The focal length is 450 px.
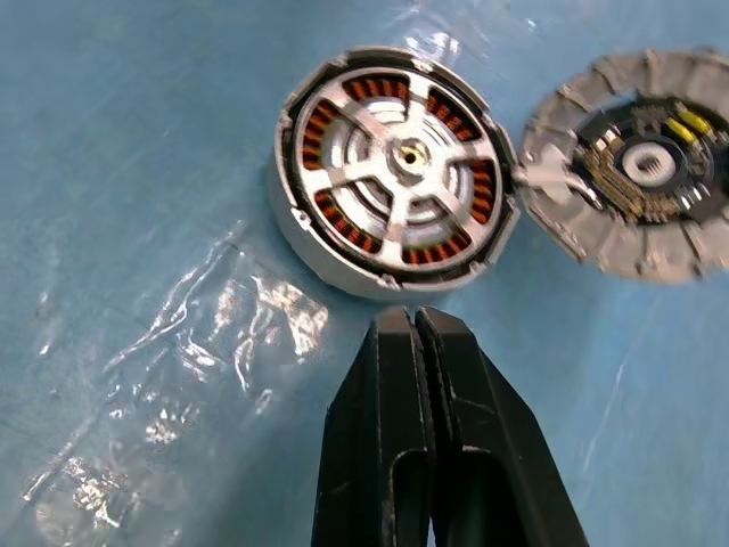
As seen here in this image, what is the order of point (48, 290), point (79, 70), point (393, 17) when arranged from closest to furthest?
point (48, 290)
point (79, 70)
point (393, 17)

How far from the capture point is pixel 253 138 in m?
0.174

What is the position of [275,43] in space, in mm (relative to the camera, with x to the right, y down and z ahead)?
(-36, -100, 190)

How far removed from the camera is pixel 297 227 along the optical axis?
14.2 centimetres

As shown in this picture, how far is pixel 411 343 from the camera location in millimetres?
78

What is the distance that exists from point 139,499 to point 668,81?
0.227 meters

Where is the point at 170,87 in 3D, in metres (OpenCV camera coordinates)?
(-0.072, -0.072, 0.168)

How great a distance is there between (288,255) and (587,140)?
0.120m

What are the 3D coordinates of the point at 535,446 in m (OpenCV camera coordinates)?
(0.025, 0.024, 0.062)

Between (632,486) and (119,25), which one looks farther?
(632,486)

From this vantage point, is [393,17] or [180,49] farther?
[393,17]

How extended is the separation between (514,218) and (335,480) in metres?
0.127

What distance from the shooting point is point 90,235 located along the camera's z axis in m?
0.144

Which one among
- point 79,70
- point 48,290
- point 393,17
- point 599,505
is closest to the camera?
point 48,290

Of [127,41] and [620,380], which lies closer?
[127,41]

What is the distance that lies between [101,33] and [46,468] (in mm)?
151

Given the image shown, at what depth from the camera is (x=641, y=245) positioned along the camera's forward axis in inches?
5.92

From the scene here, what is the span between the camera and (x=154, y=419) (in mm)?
137

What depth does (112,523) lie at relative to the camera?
127 millimetres

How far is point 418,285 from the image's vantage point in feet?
0.486

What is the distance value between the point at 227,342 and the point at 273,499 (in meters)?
0.053

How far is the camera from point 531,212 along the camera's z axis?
0.164 m

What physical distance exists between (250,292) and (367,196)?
5.2 cm
